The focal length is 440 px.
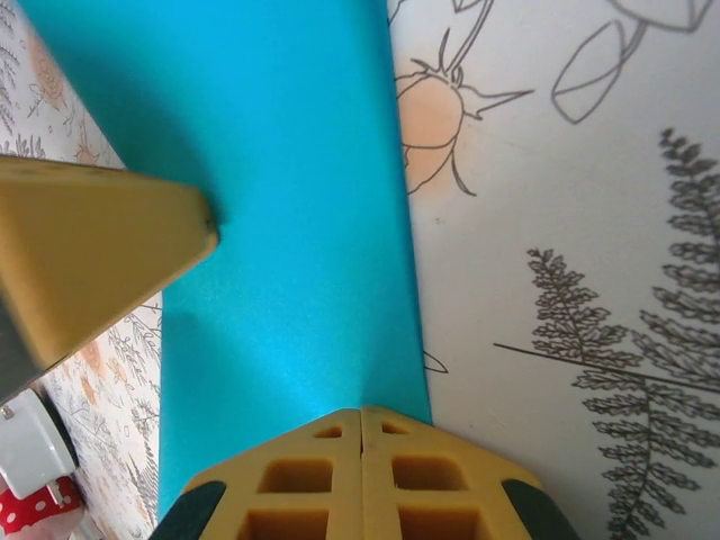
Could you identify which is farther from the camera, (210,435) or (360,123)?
(210,435)

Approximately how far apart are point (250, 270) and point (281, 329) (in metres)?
0.015

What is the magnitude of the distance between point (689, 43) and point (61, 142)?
0.633 ft

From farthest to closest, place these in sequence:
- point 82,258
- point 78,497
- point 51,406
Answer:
point 78,497 > point 51,406 > point 82,258

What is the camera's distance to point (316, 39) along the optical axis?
0.068 m

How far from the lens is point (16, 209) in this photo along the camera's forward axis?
72mm

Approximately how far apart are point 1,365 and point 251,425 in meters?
0.065

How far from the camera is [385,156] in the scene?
68mm

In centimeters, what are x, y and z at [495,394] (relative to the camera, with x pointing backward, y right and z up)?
(-6.9, 2.1, -2.0)

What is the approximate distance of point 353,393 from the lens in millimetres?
91

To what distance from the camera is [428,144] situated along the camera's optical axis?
0.210 ft

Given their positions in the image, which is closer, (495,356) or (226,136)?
(495,356)

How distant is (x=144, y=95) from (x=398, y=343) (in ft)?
0.286

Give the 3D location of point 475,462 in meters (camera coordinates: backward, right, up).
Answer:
(-0.069, 0.018, -0.030)

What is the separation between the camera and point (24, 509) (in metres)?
0.408

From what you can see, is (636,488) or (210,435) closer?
(636,488)

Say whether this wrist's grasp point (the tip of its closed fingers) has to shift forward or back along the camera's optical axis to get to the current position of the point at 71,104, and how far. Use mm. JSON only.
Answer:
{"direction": "forward", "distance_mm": 55}

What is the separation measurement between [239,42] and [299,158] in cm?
2.4

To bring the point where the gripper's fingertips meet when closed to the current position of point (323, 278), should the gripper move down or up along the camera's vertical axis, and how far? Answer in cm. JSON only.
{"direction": "up", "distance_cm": 3.2}

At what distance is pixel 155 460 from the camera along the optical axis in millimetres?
218

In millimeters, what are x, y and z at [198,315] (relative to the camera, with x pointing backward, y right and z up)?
(-126, -46, -13)

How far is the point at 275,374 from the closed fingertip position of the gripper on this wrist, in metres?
0.028

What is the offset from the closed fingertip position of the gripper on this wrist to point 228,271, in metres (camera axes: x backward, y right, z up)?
(-0.014, -0.033, 0.034)

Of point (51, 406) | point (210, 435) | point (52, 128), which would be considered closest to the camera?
point (210, 435)

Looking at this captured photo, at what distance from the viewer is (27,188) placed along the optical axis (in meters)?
0.073

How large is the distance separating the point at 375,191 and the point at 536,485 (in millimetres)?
50

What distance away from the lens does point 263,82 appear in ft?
0.258
